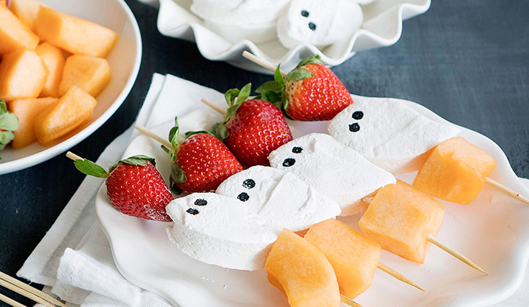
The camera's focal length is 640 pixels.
Width-wise, the red strawberry @ (133,187) comes in at 27 mm.
The cantaloupe cube @ (403,220) appears at a camera distance of 280 mm.
The longest visible dimension of the red strawberry @ (133,187) is 49 mm.
Edge to edge, the white marshmallow @ (390,133) spans 33 mm.
